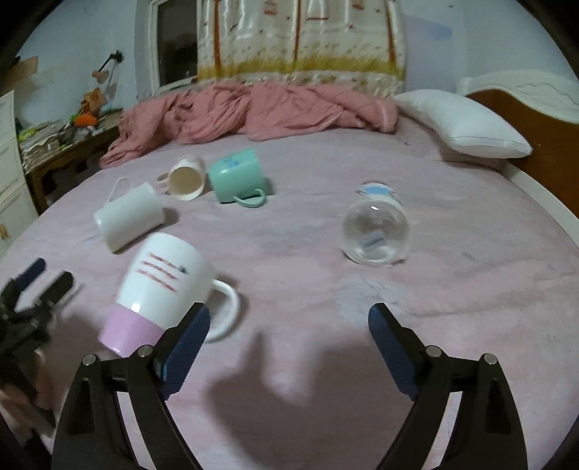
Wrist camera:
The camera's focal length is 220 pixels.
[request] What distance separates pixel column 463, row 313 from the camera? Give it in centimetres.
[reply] Close to 17.0 cm.
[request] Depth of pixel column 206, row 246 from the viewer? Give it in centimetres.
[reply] I'd say 29.5 cm.
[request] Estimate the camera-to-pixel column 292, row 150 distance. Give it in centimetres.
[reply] It's roughly 66.3 cm from the lens.
